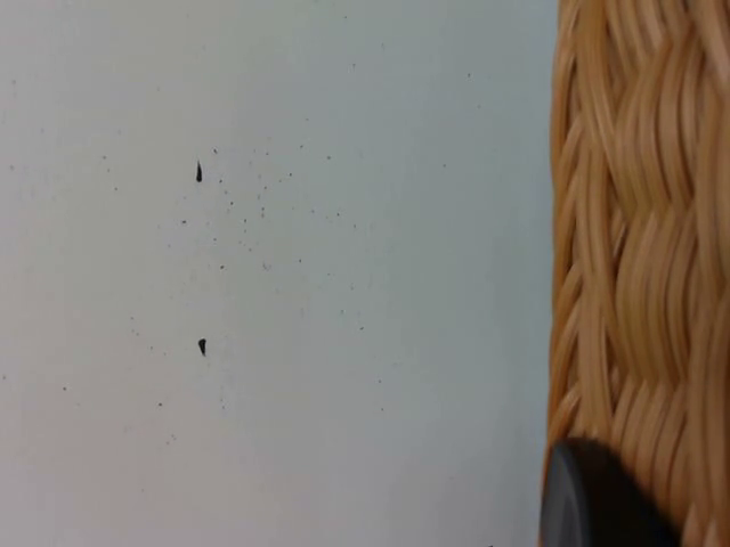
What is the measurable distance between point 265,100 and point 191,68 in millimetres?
25

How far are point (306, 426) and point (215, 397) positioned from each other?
0.034 meters

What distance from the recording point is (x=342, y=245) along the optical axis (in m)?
0.248

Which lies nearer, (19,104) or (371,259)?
(19,104)

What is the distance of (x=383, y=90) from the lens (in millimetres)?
257

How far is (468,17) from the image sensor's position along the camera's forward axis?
11.01 inches

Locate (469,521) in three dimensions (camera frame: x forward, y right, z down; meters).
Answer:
(0.272, 0.039, 0.091)

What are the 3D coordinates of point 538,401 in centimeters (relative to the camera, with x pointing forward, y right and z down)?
(29.4, 7.1, 4.9)

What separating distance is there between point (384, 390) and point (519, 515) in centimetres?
8.5

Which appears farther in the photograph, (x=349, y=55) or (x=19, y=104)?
(x=349, y=55)

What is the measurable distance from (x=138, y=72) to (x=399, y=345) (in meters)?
0.127

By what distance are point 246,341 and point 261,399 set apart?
0.020m

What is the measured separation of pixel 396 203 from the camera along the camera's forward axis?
0.259 m

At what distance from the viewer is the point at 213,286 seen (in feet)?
0.741

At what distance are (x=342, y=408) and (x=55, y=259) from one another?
10.5cm

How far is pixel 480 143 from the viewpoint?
0.930ft

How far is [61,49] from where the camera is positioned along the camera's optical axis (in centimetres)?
20.7

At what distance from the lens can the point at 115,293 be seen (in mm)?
213

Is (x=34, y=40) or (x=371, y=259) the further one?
(x=371, y=259)

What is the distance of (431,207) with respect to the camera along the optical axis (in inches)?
10.55

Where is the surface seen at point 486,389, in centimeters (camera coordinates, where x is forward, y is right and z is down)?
(28.0, 4.7, 4.1)
